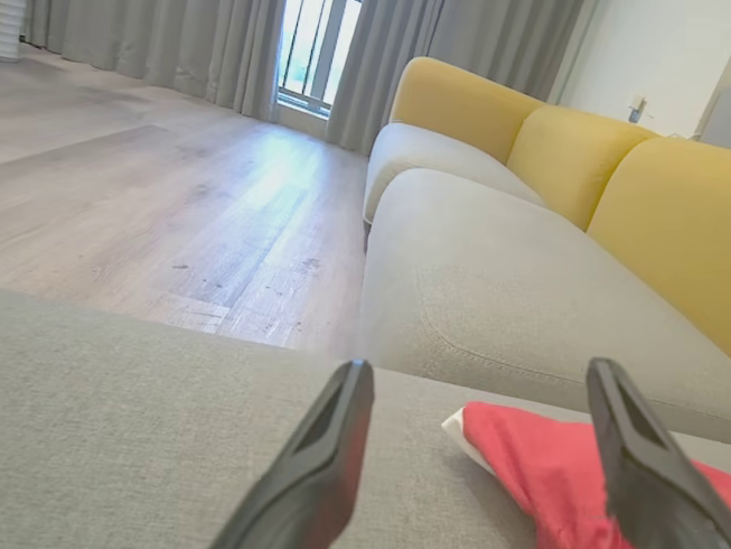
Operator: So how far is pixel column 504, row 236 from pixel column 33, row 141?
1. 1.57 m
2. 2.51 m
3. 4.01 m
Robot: 1. 1.57 m
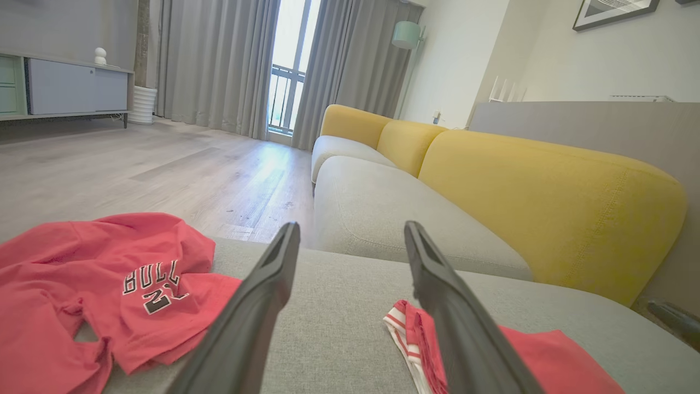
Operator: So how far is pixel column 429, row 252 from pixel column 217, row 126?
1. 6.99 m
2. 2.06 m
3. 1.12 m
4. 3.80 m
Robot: 4. 3.80 m
